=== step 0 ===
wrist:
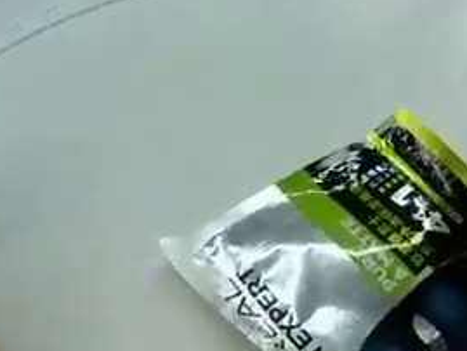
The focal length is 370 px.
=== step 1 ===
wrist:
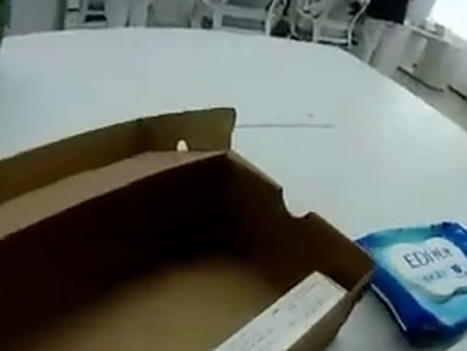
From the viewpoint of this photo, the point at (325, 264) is 0.253 meters away.
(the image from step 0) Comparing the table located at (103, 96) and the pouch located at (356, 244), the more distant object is the table.
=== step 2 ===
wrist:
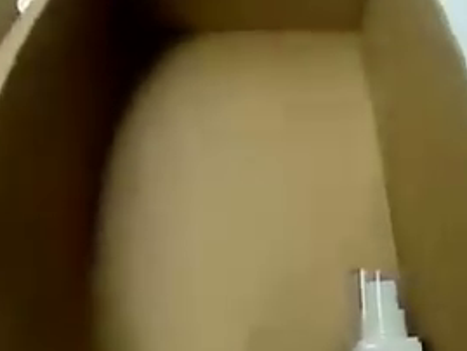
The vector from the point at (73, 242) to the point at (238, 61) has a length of 0.135 meters.
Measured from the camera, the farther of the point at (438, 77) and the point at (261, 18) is the point at (261, 18).
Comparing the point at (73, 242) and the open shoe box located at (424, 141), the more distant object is the point at (73, 242).
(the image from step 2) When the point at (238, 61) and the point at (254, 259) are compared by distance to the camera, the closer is the point at (254, 259).
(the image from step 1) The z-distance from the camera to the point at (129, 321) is 0.255 meters.
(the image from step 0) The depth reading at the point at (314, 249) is 0.151 meters.
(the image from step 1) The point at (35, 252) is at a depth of 0.213 meters.
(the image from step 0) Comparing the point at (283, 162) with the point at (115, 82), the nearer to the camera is the point at (283, 162).
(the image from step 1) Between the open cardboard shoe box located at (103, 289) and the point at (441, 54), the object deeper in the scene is the point at (441, 54).
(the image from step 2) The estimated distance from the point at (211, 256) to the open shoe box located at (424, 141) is 0.104 meters.
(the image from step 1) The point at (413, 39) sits 3.913 meters from the camera.
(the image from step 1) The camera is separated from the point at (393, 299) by 0.267 meters.
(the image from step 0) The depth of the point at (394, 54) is 0.266 meters.
